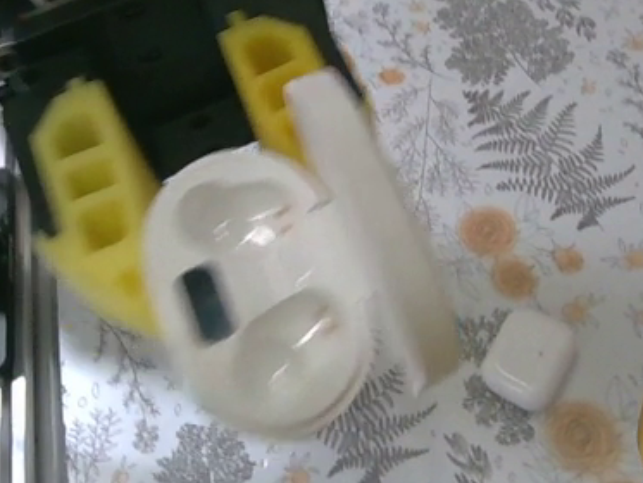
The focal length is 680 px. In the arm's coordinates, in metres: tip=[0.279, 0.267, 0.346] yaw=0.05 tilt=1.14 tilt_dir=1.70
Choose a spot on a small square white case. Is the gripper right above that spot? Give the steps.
Small square white case: at (530, 356)
Going straight down, the gripper lands: below the picture
Offset right in the picture ≈ 0.089 m
Offset up in the picture ≈ 0.132 m
Picture right, in the arm's axes = (cos(yaw), sin(yaw)) = (cos(0.05), sin(0.05)) = (0.999, 0.050)
Picture up, in the arm's axes = (-sin(yaw), cos(yaw)) = (-0.050, 0.999)
Move = offset right × picture right + offset up × picture up = 0.089 × (0.999, 0.050) + 0.132 × (-0.050, 0.999) = (0.082, 0.136) m
New position = tip + move = (0.279, 0.267) + (0.082, 0.136) = (0.361, 0.403) m
Length of the move = √(0.082² + 0.136²) = 0.159 m
Lined up (within 0.02 m)? 0.159 ≥ 0.02, so no
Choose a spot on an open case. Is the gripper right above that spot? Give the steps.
Open case: at (261, 294)
Going straight down, the gripper lands: below the picture
Offset right in the picture ≈ -0.011 m
Offset up in the picture ≈ 0.031 m
Picture right, in the arm's axes = (cos(yaw), sin(yaw)) = (cos(0.05), sin(0.05)) = (0.999, 0.050)
Picture up, in the arm's axes = (-sin(yaw), cos(yaw)) = (-0.050, 0.999)
Move = offset right × picture right + offset up × picture up = -0.011 × (0.999, 0.050) + 0.031 × (-0.050, 0.999) = (-0.013, 0.030) m
New position = tip + move = (0.279, 0.267) + (-0.013, 0.030) = (0.266, 0.297) m
Length of the move = √((-0.013)² + 0.030²) = 0.033 m
Lined up (within 0.02 m)? 0.033 ≥ 0.02, so no
